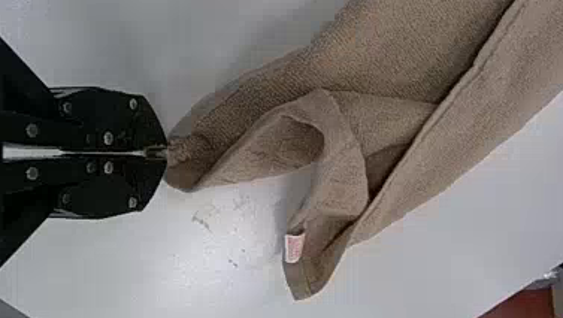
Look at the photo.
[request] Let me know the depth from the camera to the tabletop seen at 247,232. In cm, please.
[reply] 24.8 centimetres
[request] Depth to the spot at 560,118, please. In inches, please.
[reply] 11.8 inches
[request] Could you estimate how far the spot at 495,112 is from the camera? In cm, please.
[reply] 23.5 centimetres
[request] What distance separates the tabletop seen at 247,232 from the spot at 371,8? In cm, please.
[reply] 17.7 centimetres
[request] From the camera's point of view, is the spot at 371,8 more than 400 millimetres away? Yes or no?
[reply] no
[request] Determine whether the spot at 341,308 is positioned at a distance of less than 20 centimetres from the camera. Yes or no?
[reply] no
